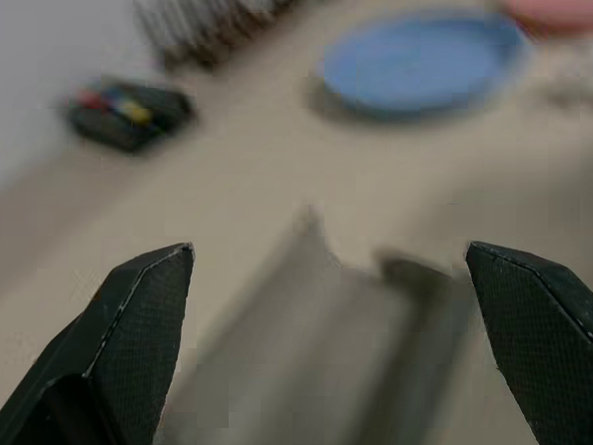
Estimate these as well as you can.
### Quick sanity check: the spot at (524, 364) more than 1 inch out from the camera?
yes

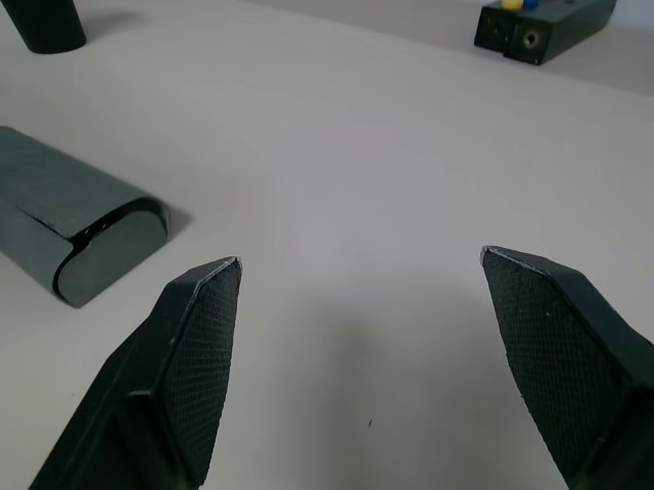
### Quick sanity check: the spot at (508, 293) more than 4.6 inches out from the camera?
no

